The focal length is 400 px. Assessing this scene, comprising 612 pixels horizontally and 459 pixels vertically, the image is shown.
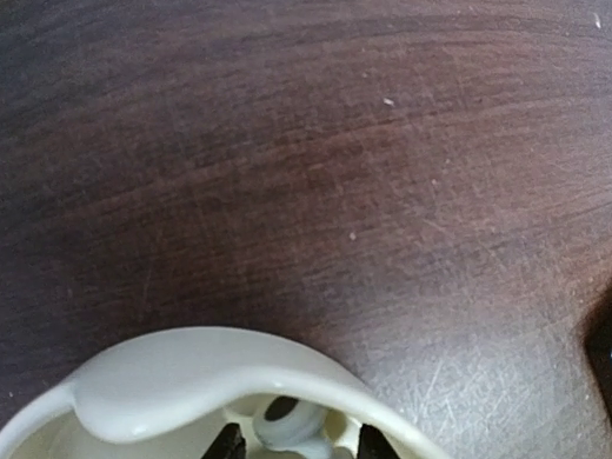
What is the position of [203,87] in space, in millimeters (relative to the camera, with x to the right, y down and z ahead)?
(-30, -41, 108)

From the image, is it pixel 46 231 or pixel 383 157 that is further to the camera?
pixel 383 157

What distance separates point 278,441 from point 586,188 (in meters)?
0.15

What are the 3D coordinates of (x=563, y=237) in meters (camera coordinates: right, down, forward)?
(0.099, 0.003, 0.131)

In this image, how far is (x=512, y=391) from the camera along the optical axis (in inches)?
4.86

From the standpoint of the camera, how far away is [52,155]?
3.85 inches

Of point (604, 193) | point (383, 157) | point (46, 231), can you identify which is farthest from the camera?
point (604, 193)

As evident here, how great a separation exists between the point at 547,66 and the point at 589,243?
0.247ft

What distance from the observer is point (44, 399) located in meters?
0.06

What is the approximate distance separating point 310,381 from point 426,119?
0.300ft

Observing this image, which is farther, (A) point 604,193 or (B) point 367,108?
(A) point 604,193

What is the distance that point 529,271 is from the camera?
0.416 ft

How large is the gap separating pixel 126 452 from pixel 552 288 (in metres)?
0.16

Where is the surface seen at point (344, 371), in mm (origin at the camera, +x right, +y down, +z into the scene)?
(11, 40, 106)

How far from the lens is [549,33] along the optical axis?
0.454ft

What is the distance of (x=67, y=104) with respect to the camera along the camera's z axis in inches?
3.91

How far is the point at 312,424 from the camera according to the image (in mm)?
88

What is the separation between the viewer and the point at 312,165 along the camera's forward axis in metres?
0.11

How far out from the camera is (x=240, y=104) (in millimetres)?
110

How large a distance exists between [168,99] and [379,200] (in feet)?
0.23

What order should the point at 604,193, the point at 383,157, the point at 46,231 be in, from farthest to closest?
the point at 604,193
the point at 383,157
the point at 46,231

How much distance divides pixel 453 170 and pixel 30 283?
0.14 meters

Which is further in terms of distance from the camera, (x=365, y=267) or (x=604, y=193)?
(x=604, y=193)
